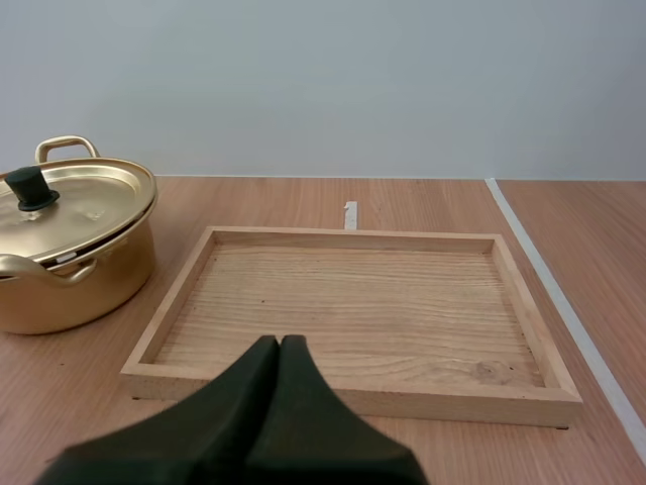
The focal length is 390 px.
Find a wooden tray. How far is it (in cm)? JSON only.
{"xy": [422, 325], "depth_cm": 27.6}
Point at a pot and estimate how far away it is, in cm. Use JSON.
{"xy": [77, 252], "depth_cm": 24.9}
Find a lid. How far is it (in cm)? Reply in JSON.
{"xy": [86, 199], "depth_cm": 30.3}
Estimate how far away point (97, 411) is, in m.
0.24
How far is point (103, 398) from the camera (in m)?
0.24
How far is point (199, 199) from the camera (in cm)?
44.9
